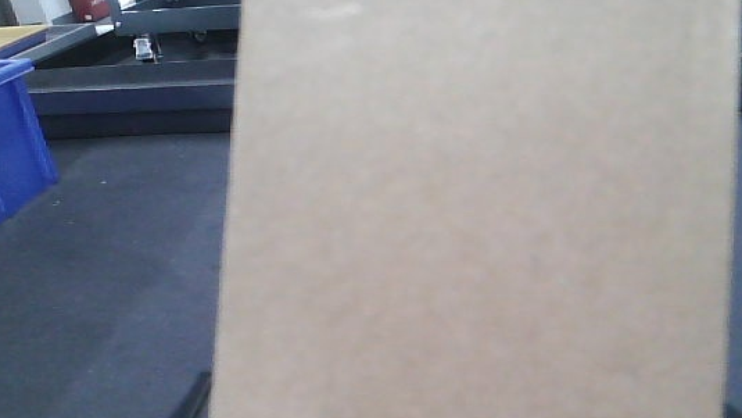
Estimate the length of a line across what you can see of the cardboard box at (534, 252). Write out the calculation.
Physical size: about 5.6 cm
Edge pixels: (225, 238), (729, 262)
Size in pixels = sqrt((729 - 225)^2 + (262 - 238)^2) = 505 px
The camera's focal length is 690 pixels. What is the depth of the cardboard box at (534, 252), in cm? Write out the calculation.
Depth = focal length * physical size / size in pixels = 690 * 5.6 / 505 = 7.7 cm
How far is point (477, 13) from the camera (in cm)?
7.7
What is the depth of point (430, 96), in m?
0.077
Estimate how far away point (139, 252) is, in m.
0.798
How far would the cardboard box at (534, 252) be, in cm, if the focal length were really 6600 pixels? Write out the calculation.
Depth = focal length * physical size / size in pixels = 6600 * 5.6 / 505 = 73.2 cm
